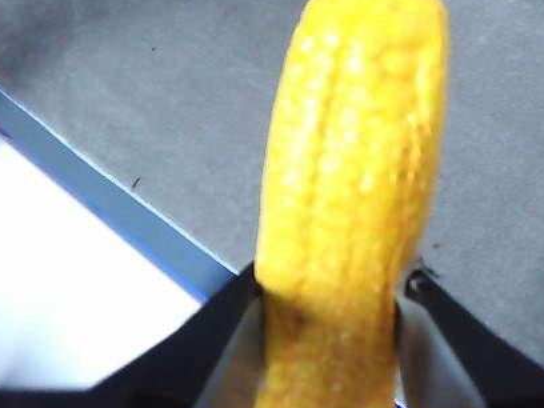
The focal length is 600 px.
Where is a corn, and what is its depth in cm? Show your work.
Pixel: (351, 167)
Edges: (262, 205), (421, 228)
Size in pixels = sqrt((421 - 262)**2 + (228 - 205)**2) = 161 px
Actual size ~ 3.1 cm
Depth = focal length * actual size / size in pixels = 600 * 3.1 / 161 = 11.6 cm
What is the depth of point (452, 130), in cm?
39.2
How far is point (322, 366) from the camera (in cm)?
11.5
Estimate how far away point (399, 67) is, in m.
0.106
